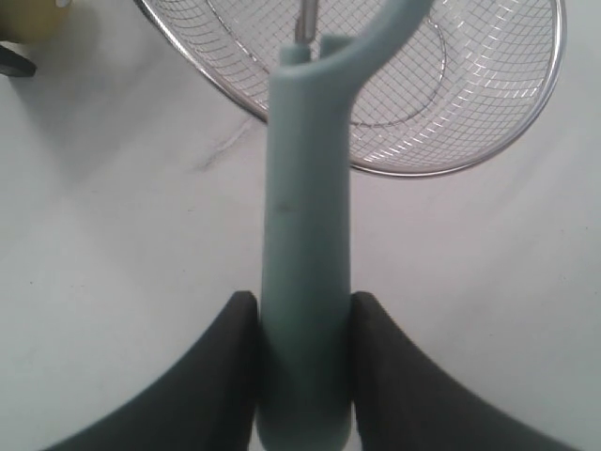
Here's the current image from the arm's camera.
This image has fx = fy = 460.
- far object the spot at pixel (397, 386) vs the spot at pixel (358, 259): the spot at pixel (358, 259)
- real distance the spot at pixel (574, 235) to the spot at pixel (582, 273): 0.03 m
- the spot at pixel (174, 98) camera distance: 0.30 m
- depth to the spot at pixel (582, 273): 0.32 m
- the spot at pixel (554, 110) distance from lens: 0.33 m
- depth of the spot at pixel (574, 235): 0.32 m
